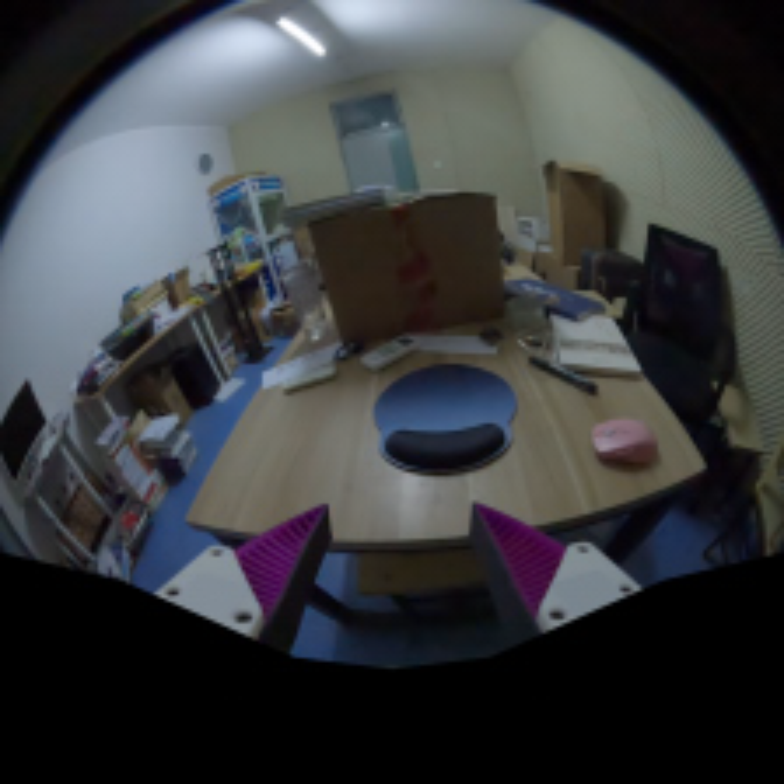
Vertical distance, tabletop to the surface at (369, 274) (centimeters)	16.3
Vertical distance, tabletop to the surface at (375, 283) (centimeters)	13.9
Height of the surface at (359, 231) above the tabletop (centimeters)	26.3
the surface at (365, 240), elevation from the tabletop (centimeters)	24.0
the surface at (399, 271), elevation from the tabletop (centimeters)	15.6
